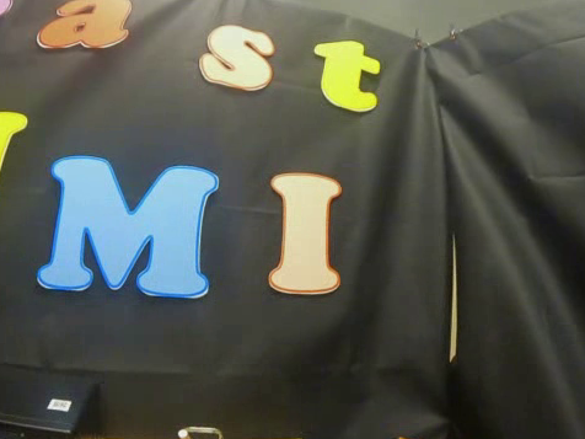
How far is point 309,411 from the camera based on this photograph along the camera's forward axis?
0.740 meters

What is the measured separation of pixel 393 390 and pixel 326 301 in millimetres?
294

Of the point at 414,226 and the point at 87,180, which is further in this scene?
the point at 414,226

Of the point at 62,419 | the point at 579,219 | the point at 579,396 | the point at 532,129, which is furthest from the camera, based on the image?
the point at 532,129

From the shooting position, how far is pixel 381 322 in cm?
85.0

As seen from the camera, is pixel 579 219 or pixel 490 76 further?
pixel 490 76

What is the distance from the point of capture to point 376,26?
1196 mm

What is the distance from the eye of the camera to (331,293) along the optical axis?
826mm

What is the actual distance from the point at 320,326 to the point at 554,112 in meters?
0.851

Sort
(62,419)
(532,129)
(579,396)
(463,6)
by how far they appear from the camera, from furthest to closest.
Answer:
(463,6), (532,129), (579,396), (62,419)

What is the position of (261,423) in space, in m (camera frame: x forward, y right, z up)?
(0.698, -0.064, -0.466)

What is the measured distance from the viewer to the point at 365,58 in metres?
1.098

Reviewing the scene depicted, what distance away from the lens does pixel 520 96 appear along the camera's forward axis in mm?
915

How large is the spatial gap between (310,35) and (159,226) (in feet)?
2.553

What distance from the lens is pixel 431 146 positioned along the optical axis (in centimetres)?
104.7

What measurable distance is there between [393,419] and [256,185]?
2.240ft

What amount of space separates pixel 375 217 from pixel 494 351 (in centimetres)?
45.7

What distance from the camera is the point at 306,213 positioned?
858 millimetres

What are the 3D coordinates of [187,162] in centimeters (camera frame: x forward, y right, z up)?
(79.1, -21.5, 13.8)

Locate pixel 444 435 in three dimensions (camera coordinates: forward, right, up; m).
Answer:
(0.799, 0.395, -0.601)

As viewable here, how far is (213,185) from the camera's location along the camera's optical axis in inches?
31.26

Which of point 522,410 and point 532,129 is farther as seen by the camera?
point 532,129

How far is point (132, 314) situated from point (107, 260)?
0.125 metres
